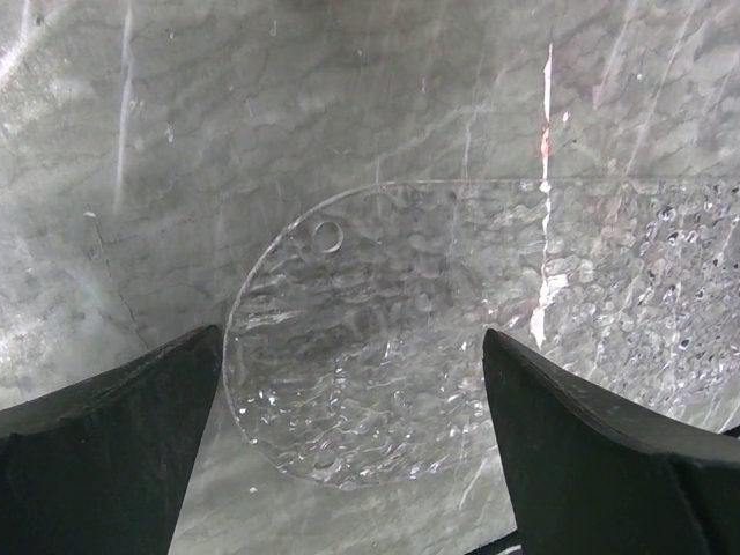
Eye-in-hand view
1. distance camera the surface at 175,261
6 inches
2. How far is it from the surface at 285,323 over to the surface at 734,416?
11 inches
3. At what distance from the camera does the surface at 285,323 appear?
6 inches
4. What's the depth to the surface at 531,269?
8 inches
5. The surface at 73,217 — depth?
5 inches
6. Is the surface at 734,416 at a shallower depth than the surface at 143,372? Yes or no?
no
